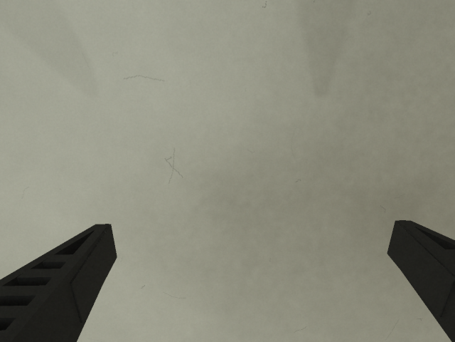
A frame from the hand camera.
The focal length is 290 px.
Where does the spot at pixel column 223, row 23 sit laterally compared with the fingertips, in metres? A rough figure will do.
left 0.01 meters
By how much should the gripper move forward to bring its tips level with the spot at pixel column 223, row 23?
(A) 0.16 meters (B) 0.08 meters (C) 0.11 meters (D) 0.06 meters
(D)
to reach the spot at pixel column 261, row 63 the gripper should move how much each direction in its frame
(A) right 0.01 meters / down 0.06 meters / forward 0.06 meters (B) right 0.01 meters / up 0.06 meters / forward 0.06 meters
(B)
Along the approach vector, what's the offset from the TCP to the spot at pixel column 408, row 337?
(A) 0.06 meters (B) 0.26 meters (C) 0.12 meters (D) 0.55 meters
(A)
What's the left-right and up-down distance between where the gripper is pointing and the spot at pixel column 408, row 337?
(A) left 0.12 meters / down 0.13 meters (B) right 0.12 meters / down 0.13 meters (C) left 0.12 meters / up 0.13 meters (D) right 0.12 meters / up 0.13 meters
(B)
